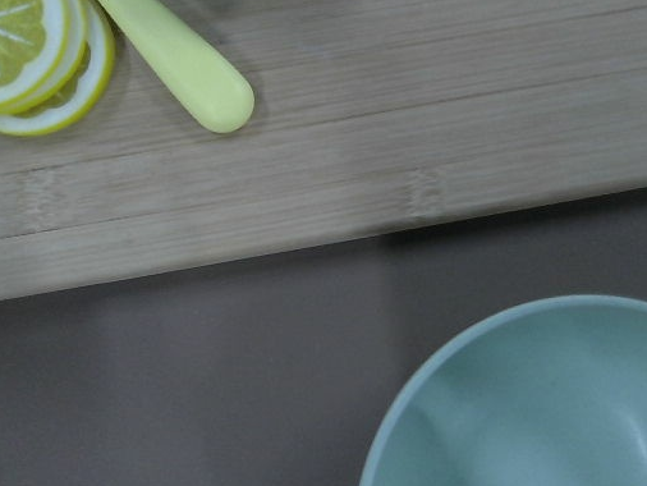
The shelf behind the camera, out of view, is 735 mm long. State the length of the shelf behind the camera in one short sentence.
The shelf behind the camera is 735 mm long.
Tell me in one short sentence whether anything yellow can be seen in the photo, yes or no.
Yes, something yellow can be seen.
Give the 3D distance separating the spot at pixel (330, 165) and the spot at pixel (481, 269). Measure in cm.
approx. 6.9 cm
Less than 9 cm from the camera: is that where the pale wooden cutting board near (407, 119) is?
no
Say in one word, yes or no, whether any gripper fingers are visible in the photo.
No
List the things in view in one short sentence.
There are some lemon slices, a yellow-green handle, a wooden board and a blue-green bowl on a dark surface.
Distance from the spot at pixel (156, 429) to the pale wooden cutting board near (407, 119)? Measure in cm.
approx. 14.5 cm
